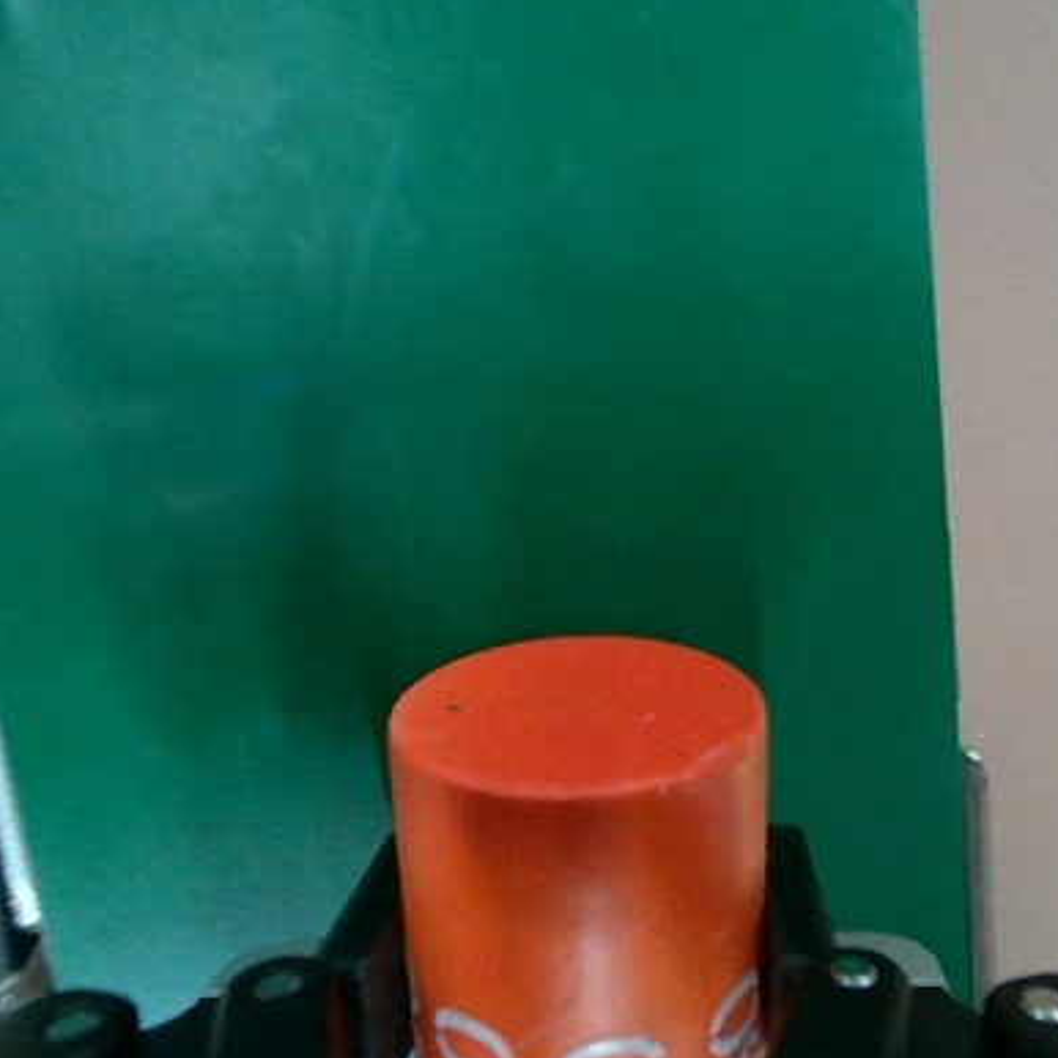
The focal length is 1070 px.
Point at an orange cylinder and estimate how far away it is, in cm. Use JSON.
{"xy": [579, 774], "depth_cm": 11.3}
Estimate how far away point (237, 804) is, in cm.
15.8
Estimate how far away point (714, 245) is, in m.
0.162
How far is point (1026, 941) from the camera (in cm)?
28.9
